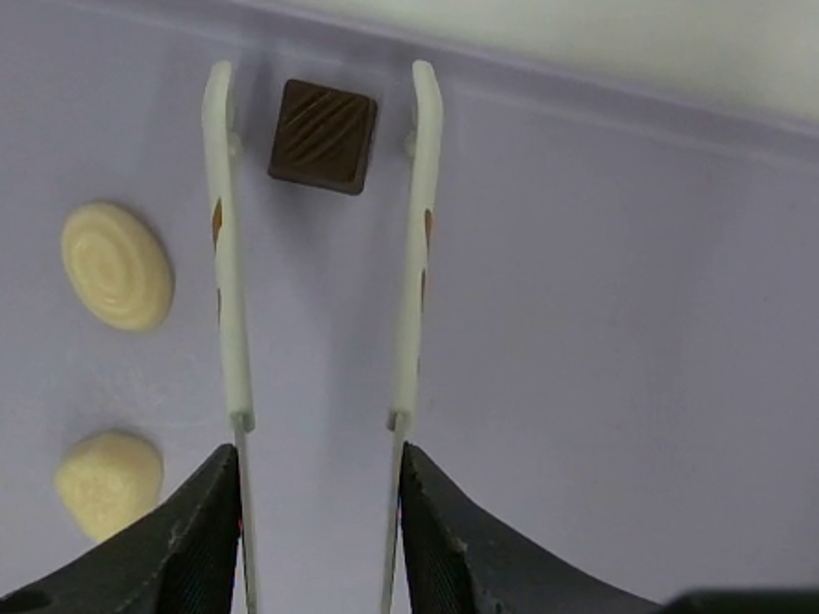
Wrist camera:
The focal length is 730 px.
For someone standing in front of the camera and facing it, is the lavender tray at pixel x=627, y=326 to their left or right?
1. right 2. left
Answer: 2. left
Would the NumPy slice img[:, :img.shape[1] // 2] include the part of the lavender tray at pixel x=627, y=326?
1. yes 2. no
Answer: 2. no
